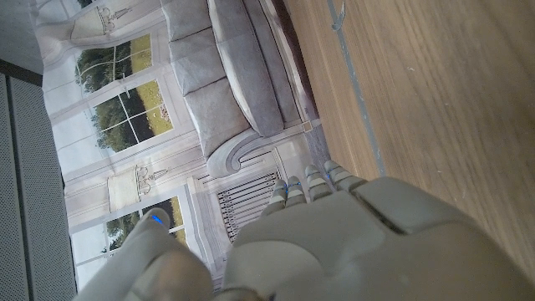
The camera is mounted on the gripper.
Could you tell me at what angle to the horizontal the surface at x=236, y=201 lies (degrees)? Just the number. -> 86
